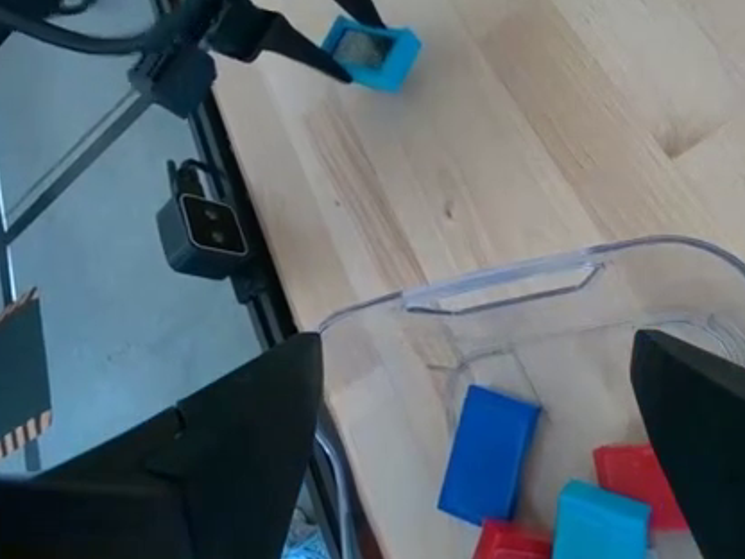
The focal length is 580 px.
Straight-line range from the fingertips to the red block at (513, 550): 17.9 centimeters.
The end effector points straight at the blue block at (496, 420) after shifting 2.1 centimeters to the right and 11.6 centimeters down.
The z-distance from the camera to the blue block at (496, 420) is 28.0 centimeters.
